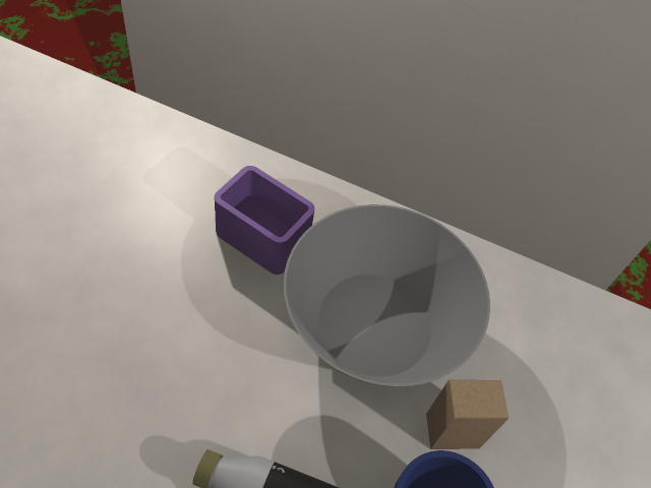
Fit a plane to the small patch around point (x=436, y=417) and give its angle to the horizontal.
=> 90°.
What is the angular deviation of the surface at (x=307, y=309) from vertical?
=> 29°.
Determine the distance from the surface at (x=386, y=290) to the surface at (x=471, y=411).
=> 7 inches.
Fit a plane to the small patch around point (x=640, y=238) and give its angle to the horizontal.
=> 90°.
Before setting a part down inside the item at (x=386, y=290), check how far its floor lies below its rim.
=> 3 inches.
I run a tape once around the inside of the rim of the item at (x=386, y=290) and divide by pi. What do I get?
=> 7 inches.
